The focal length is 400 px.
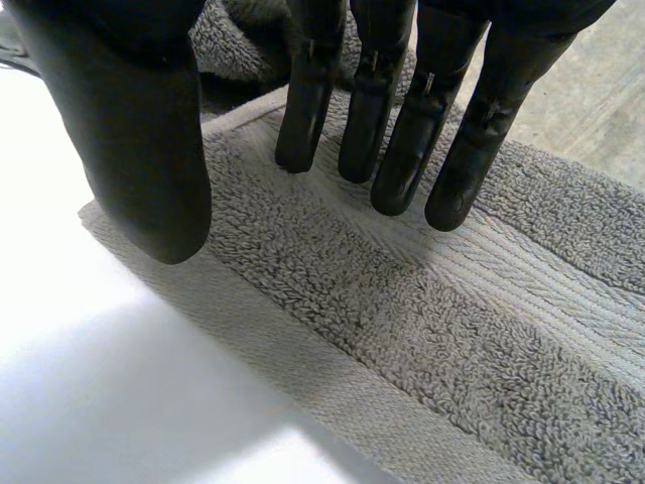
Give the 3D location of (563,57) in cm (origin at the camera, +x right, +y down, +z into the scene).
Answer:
(35.0, -25.8, 56.1)

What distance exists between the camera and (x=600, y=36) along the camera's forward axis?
1.739 feet

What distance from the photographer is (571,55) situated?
0.55 meters

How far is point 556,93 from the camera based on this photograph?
22.48 inches

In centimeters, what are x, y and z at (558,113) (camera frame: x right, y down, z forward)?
(34.8, -18.2, 57.1)

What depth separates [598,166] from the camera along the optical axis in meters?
0.54

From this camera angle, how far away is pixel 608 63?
20.73 inches

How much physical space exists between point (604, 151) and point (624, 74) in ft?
0.33

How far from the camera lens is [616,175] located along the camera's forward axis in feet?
1.74

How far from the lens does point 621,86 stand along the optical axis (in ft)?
1.70

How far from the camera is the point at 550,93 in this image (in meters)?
0.58

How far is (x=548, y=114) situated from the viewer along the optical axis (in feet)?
1.91

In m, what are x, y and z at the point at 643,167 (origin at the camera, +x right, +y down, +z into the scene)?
(0.421, -0.092, 0.510)
